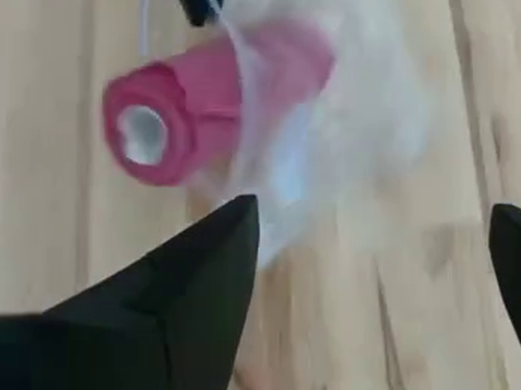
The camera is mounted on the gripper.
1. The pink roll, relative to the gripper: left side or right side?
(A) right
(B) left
B
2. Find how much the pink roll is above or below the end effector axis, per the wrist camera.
up 1.0 centimetres
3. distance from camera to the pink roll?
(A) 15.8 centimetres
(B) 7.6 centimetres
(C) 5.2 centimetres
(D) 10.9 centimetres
A
